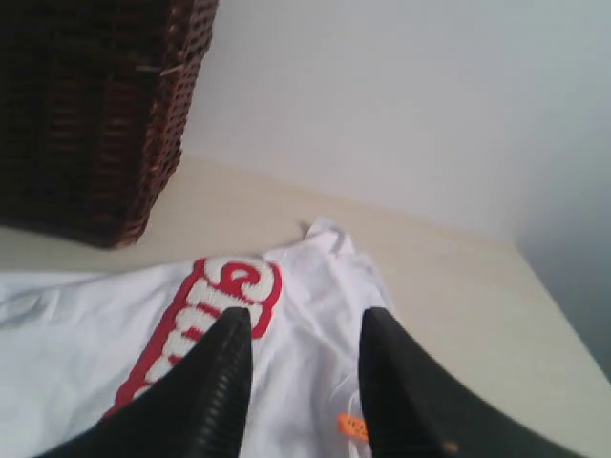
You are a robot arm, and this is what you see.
How far is the spot at (47, 347) from where the picture was taken? Use inches. Number only.

13.8

How far is the spot at (47, 19) from where the picture was taken? Use inches. Number only.

14.2

How far is the orange neck tag at (352, 426) from where the picture was taken? Use inches. Number only.

14.2

How far is the spot at (454, 115) from where the picture was taken? Use inches. Number only.

26.0

